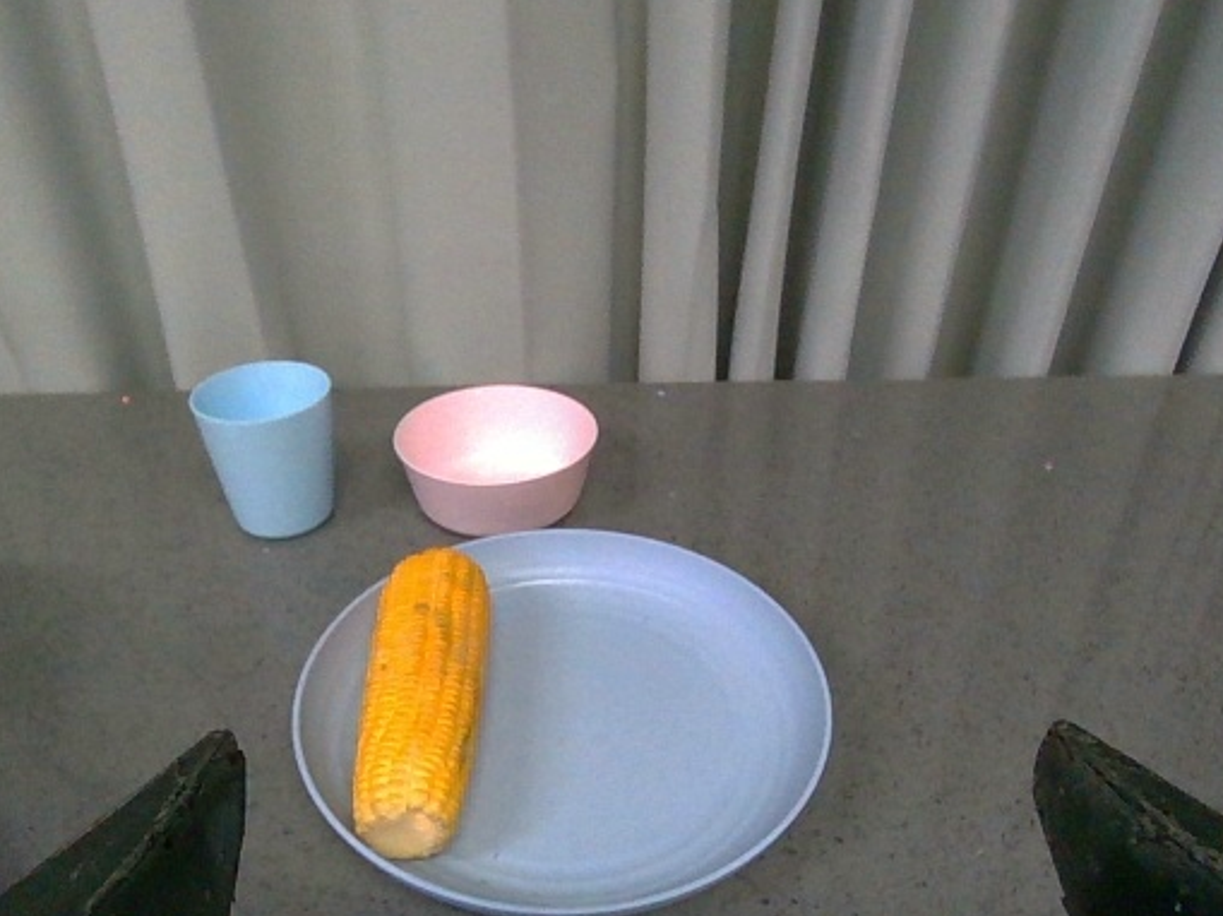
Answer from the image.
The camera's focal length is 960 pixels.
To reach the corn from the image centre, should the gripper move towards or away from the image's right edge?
away from
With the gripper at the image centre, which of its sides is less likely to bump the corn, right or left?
right
